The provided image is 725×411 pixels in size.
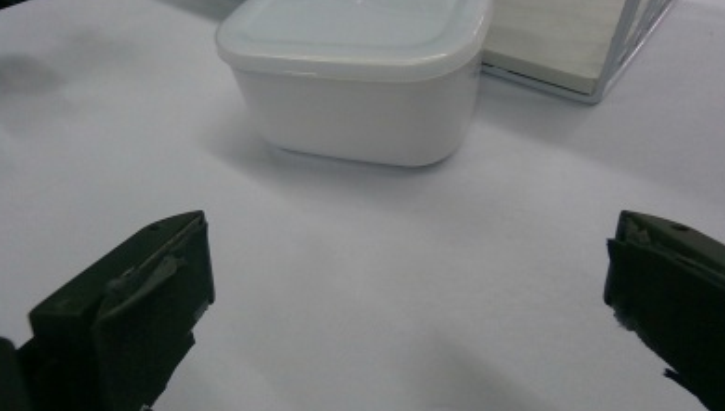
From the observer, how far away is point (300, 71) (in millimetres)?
173

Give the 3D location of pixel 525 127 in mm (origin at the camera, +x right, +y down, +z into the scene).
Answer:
(89, -42, 216)

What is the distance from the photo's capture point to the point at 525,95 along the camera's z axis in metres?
0.234

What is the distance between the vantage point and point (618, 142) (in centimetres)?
20.0

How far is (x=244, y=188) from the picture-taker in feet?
0.700

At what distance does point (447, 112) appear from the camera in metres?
0.179

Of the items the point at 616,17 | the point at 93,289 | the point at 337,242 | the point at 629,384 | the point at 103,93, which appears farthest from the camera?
the point at 103,93

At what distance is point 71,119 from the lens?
0.278 metres

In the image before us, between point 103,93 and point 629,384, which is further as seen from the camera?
point 103,93

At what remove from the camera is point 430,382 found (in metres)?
0.138

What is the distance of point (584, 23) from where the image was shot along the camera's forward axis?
0.249 metres

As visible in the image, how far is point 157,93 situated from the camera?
28.7cm

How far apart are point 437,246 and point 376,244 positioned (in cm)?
2.7

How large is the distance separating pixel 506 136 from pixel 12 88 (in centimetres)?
36.5

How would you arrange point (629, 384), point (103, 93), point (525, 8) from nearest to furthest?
point (629, 384), point (525, 8), point (103, 93)

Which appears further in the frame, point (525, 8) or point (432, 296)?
point (525, 8)

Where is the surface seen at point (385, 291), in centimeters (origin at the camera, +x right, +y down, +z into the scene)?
(1.0, 3.4, 16.3)

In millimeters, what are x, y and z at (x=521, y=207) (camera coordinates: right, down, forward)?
(73, 1, 182)

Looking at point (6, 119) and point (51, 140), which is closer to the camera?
point (51, 140)

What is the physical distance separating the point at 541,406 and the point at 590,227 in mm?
79

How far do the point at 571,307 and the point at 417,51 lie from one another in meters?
0.115

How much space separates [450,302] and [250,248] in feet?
0.305

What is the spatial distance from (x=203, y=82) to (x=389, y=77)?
0.600 feet
